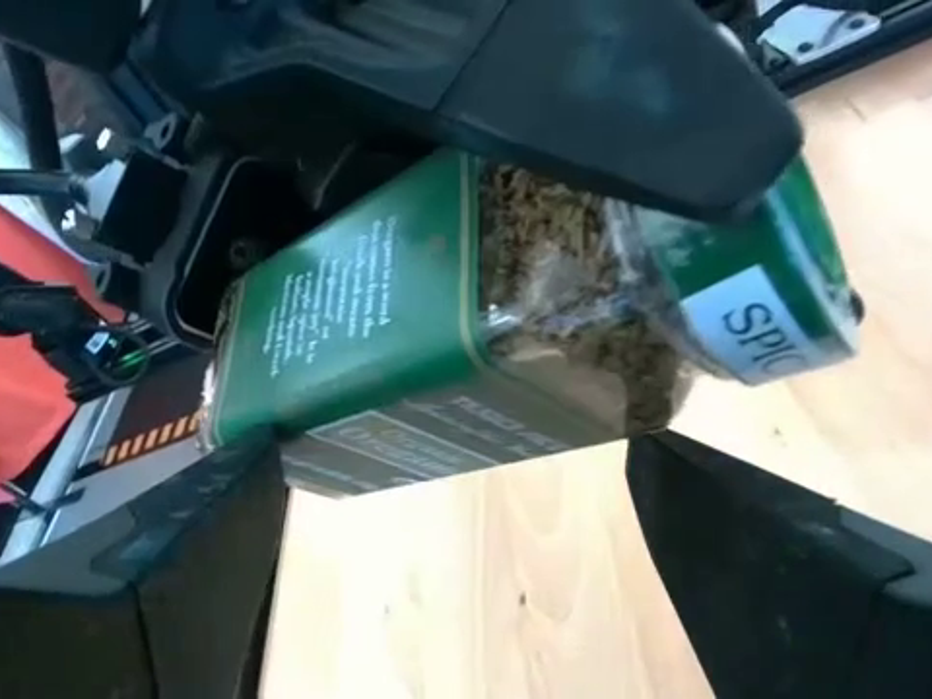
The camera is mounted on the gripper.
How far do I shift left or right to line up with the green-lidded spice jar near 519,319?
0.3 centimetres right
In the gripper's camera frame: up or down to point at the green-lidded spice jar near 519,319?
up
